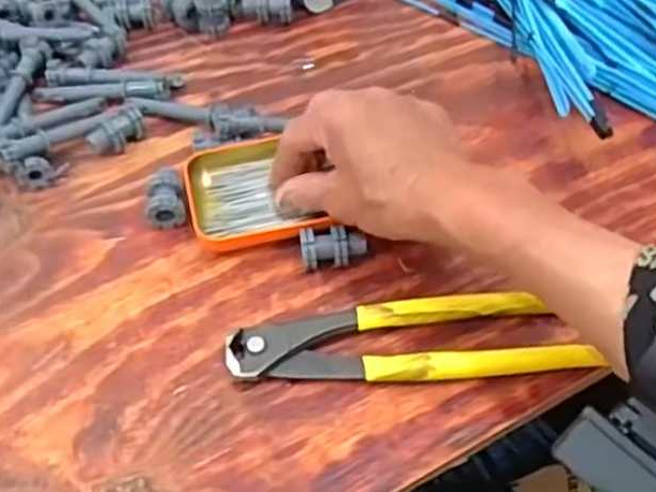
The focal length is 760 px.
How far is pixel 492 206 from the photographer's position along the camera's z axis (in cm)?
34.9

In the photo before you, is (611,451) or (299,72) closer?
(611,451)

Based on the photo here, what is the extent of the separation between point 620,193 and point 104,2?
16.41 inches

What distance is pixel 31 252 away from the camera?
1.538 feet

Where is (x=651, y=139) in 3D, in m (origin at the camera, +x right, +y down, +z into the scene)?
(0.221, -0.073, 0.519)

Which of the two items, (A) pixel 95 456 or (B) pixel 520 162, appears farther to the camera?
(B) pixel 520 162

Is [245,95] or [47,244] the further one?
[245,95]

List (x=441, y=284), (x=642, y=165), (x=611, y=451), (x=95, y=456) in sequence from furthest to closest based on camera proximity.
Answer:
(x=642, y=165)
(x=441, y=284)
(x=95, y=456)
(x=611, y=451)

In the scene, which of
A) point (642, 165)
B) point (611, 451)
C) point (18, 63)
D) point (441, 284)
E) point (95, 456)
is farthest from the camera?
point (18, 63)

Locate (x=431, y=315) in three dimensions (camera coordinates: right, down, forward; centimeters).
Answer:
(5.7, 3.8, 41.8)

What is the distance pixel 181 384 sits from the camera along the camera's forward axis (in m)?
0.403

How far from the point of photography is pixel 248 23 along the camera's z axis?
0.621m

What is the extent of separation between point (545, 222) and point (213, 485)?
0.201m

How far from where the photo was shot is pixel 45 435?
0.389m

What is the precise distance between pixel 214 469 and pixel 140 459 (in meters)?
0.038

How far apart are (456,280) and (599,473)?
150mm

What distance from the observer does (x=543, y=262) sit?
0.332 meters

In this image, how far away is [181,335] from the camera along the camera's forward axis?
424mm

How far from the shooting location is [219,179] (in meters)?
0.501

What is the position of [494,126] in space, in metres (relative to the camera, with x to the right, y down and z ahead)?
(0.116, -0.083, 0.531)

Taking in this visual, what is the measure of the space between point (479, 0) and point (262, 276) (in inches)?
12.58

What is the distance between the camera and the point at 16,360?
1.375ft

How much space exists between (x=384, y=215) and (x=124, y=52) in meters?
0.303
